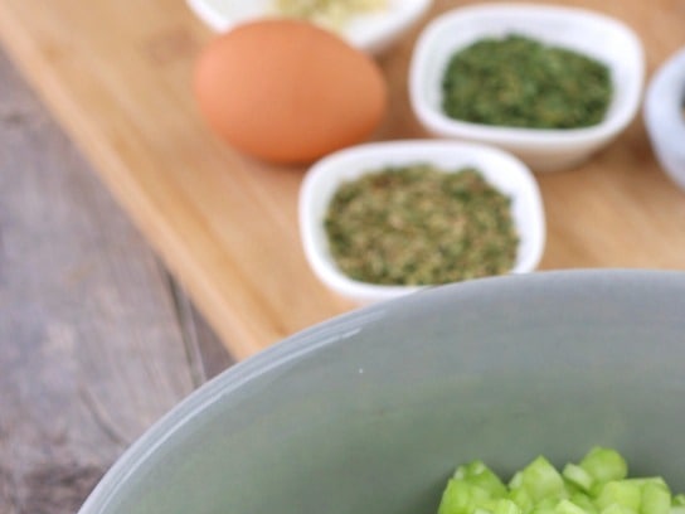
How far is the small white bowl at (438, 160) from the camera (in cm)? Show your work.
Edge pixels: (300, 235), (540, 191)
Actual size ≈ 7.4 cm
Size in the image = √((540 - 300)² + (235 - 191)²) = 244 px
Focal length ≈ 2960 px
Distance from the camera = focal length × actual size / size in the image = 2960 × 7.4 / 244 = 89.8 cm
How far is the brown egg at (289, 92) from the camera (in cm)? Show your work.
Edge pixels: (194, 91), (386, 91)
Actual size ≈ 5.9 cm
Size in the image = 386 - 194 = 192 px
Distance from the camera = focal length × actual size / size in the image = 2960 × 5.9 / 192 = 91.0 cm
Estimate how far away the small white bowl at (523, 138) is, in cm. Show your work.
Edge pixels: (409, 86), (644, 86)
Actual size ≈ 7.5 cm
Size in the image = 644 - 409 = 235 px
Distance from the camera = focal length × actual size / size in the image = 2960 × 7.5 / 235 = 94.5 cm
